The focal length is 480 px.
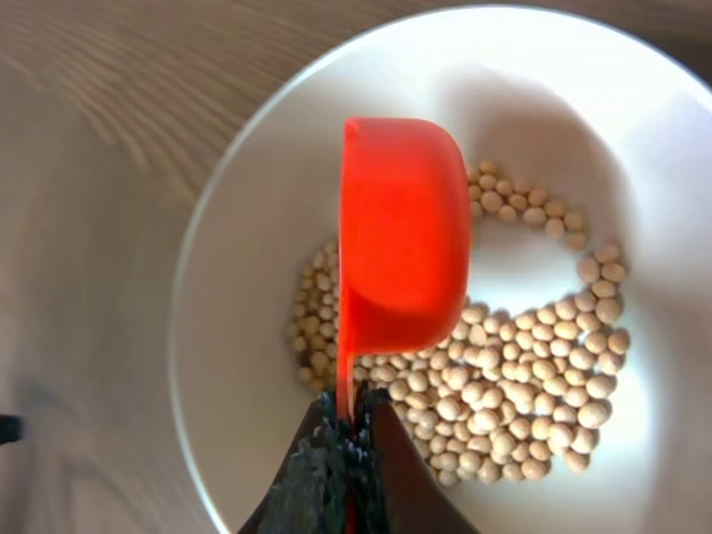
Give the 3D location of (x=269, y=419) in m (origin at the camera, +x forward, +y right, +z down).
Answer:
(0.175, -0.032, 0.055)

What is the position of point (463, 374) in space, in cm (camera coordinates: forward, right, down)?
(16.7, 3.7, 3.7)

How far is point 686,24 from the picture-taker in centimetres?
20.0

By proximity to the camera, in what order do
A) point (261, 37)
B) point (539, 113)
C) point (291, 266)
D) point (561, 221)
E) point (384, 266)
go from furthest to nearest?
1. point (261, 37)
2. point (291, 266)
3. point (561, 221)
4. point (539, 113)
5. point (384, 266)

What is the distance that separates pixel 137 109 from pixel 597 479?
0.398 metres

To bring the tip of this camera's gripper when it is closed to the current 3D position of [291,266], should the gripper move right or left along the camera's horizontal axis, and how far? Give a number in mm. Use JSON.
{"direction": "left", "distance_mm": 23}

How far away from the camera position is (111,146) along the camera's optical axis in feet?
1.293

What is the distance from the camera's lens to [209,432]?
0.517ft

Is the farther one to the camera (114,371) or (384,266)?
(114,371)

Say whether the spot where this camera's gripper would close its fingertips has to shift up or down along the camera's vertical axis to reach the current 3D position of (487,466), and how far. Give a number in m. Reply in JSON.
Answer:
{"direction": "down", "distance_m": 0.032}

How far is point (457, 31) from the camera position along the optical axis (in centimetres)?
13.3

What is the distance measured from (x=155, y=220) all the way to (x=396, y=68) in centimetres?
25.3

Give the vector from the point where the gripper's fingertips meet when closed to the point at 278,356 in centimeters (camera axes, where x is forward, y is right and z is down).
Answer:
(9.6, -2.7, 0.1)

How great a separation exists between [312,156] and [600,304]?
11.0 cm

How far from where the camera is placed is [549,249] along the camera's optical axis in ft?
0.548

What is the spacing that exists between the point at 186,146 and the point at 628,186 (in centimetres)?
29.5

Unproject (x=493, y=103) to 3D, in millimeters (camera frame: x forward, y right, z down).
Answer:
(152, 43, -51)

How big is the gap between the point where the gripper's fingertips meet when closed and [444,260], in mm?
42

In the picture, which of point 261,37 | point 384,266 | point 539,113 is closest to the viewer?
point 384,266

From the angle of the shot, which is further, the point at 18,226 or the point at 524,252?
the point at 18,226

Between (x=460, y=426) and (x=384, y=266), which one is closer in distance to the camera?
(x=384, y=266)

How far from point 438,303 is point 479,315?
3.21 inches

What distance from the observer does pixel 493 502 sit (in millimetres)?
159

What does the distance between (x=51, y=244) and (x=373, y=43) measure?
0.386 meters

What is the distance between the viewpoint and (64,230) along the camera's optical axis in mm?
405

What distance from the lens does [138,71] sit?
39.5cm

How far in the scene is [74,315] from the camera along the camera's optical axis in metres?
0.374
